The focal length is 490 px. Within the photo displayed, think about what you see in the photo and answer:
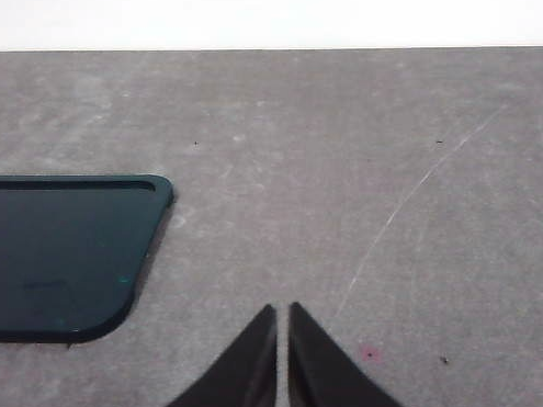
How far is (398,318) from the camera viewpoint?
27.2cm

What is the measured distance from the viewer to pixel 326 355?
0.306 feet

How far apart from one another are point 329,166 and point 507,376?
8.65 inches

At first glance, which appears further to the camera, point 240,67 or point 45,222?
point 240,67

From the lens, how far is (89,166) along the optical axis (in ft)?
1.392

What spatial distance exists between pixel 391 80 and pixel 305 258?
337 mm

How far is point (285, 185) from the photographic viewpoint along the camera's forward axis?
15.40 inches

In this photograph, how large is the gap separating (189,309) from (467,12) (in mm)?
563

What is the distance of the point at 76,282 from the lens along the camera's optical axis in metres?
0.299

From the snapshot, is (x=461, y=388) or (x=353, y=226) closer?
(x=461, y=388)

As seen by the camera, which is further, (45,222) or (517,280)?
(45,222)

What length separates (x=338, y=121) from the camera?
19.18 inches

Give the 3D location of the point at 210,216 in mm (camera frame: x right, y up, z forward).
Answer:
(-45, -10, 359)

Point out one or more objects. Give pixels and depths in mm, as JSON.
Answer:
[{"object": "dark tray", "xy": [29, 258], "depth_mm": 320}]

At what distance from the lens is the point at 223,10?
25.79 inches

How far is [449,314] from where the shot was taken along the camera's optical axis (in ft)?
0.897

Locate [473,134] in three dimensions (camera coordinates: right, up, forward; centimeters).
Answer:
(18.7, 6.4, 45.7)

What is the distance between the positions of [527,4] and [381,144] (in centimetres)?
36.1
